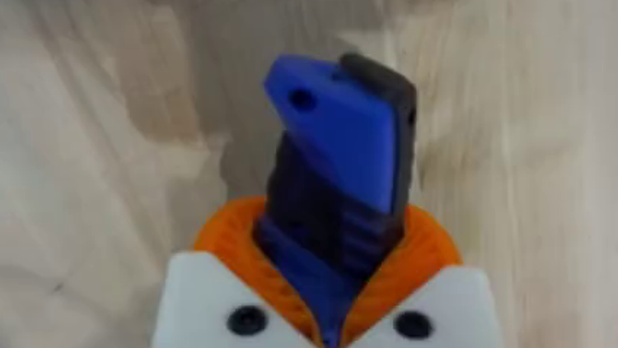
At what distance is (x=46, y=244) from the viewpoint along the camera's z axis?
0.248 m

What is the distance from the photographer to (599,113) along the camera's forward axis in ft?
0.942

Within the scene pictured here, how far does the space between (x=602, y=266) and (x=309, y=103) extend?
269 millimetres

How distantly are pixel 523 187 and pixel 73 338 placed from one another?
252 mm

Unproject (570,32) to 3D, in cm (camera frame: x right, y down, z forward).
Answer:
(13.0, -7.0, 26.4)

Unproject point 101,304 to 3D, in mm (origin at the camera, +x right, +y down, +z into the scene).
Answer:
(-103, 65, 267)

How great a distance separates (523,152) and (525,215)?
0.133 ft

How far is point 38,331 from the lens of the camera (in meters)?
0.265

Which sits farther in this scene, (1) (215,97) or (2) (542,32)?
(2) (542,32)

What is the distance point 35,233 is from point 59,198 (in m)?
0.021

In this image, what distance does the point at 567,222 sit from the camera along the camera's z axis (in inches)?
12.34

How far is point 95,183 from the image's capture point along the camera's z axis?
0.794ft

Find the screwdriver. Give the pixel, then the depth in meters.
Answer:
(341,136), 0.159 meters

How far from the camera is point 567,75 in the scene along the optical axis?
273mm

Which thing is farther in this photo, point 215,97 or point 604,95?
point 604,95

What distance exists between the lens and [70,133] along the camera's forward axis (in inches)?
9.09

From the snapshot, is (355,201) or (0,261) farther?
(0,261)

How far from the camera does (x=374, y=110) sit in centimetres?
15.5
